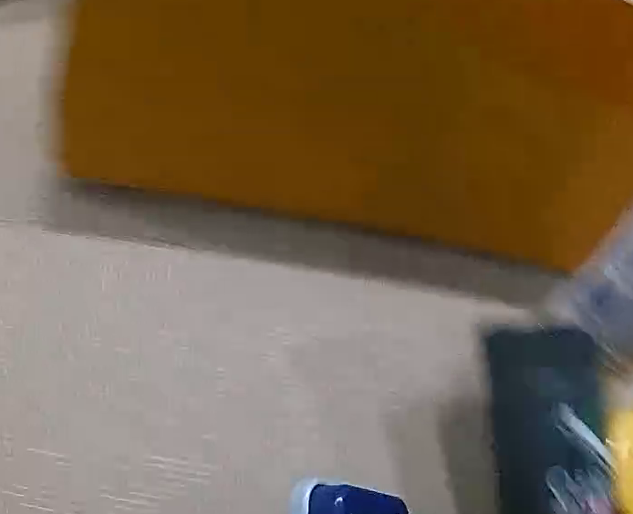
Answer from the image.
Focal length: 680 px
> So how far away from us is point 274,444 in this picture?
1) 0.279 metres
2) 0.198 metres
2
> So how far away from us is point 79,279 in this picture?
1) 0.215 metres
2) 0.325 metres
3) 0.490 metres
1
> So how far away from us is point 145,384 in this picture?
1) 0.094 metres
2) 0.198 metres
2
